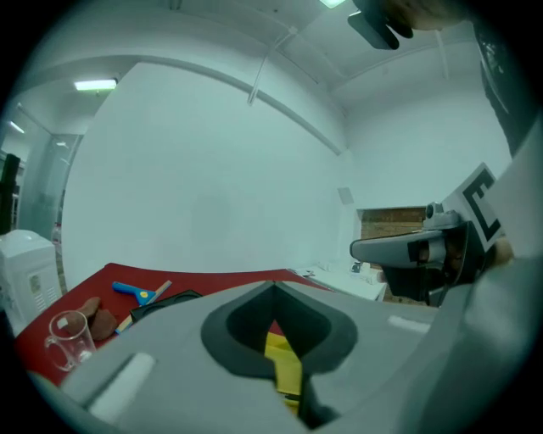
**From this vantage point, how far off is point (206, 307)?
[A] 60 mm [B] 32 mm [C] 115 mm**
A

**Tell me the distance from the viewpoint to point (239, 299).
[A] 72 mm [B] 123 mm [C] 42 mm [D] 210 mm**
A

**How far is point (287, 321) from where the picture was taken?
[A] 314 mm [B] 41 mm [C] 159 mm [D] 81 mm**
D

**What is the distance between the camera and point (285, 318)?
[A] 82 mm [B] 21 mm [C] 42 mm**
A

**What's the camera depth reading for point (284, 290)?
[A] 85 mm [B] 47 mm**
A

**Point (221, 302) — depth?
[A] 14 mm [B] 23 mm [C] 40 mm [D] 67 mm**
D

